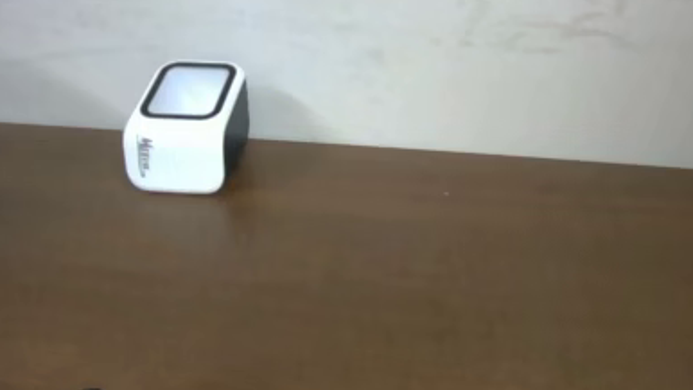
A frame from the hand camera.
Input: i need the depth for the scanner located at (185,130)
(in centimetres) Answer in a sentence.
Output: The estimated depth of the scanner located at (185,130) from the camera is 52.3 cm.
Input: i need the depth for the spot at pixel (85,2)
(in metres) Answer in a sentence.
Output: The spot at pixel (85,2) has a depth from the camera of 0.628 m.
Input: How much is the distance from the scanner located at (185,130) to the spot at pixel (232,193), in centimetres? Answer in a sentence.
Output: Measured in 3D, the distance from the scanner located at (185,130) to the spot at pixel (232,193) is 6.8 cm.
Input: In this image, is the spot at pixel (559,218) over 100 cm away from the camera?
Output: nope
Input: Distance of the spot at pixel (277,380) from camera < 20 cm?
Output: nope
